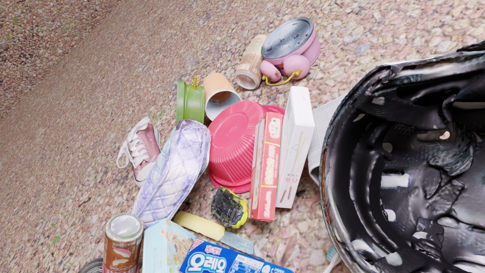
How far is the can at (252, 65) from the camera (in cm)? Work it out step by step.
Edges: (257, 35), (249, 90)
Real size ≈ 12.1 cm
Apparent size = √((257 - 249)² + (90 - 35)²) = 56 px
Focal length ≈ 350 px
Distance = focal length · real size / apparent size = 350 · 12.1 / 56 = 75.6 cm
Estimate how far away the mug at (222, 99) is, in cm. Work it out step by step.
Edges: (205, 77), (226, 108)
Real size ≈ 8.1 cm
Apparent size = √((226 - 205)² + (108 - 77)²) = 37 px
Distance = focal length · real size / apparent size = 350 · 8.1 / 37 = 76.6 cm
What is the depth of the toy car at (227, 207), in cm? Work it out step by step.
Edges: (213, 197), (245, 222)
Real size ≈ 6.5 cm
Apparent size = √((245 - 213)² + (222 - 197)²) = 41 px
Distance = focal length · real size / apparent size = 350 · 6.5 / 41 = 55.5 cm
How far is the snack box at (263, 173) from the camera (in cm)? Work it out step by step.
Edges: (270, 112), (260, 220)
Real size ≈ 16.1 cm
Apparent size = √((270 - 260)² + (220 - 112)²) = 108 px
Distance = focal length · real size / apparent size = 350 · 16.1 / 108 = 52.2 cm
